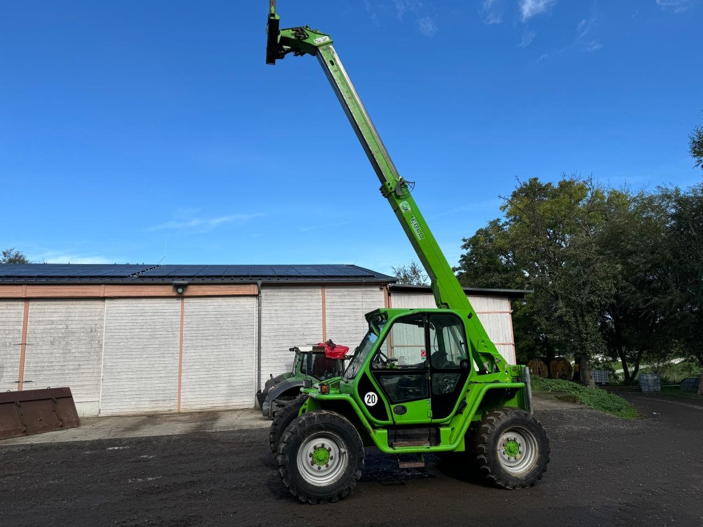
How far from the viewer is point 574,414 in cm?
1199

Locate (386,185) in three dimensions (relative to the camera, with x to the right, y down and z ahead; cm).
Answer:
(59, -130, 735)

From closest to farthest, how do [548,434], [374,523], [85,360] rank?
[374,523]
[548,434]
[85,360]

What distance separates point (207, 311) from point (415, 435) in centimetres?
1061

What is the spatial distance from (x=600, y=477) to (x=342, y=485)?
3.82 meters

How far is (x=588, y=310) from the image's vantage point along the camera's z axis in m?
18.0

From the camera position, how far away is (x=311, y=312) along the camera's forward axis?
1527 cm

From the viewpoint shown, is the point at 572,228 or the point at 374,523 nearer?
the point at 374,523

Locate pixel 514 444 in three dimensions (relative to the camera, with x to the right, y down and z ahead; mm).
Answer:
(2193, 2437, 5969)

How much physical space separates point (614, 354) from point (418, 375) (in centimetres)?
2179

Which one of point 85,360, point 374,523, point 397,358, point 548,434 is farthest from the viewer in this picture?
point 85,360

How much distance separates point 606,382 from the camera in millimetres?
24812

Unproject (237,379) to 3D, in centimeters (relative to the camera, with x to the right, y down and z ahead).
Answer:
(-373, 380, 1452)

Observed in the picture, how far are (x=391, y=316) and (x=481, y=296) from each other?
39.8ft

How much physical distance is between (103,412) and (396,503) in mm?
11806

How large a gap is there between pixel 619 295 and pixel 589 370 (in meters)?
3.88

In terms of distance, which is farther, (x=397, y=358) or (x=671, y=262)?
(x=671, y=262)

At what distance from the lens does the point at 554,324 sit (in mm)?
18344

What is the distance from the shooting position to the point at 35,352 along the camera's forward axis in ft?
45.5

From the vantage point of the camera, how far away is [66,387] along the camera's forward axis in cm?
1288

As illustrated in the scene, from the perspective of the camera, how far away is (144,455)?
842 centimetres

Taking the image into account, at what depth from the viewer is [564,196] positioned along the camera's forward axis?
2952 centimetres

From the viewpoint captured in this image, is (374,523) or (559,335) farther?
(559,335)
